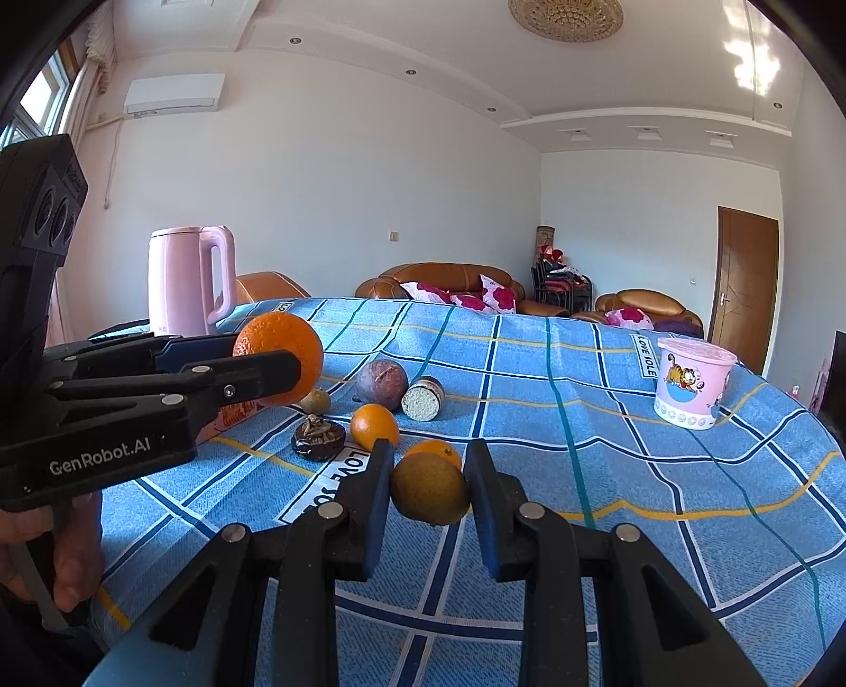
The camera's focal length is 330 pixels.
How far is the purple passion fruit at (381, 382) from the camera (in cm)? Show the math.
Actual span ≈ 4.6 cm
Edge pixels: (356, 375), (406, 389)
Span in the image = sqrt((406 - 356)^2 + (389 - 375)^2) = 52 px
Distance = focal length * actual span / span in the image = 330 * 4.6 / 52 = 29.2 cm
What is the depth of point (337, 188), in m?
2.352
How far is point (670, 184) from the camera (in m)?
2.714
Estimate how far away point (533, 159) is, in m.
3.852
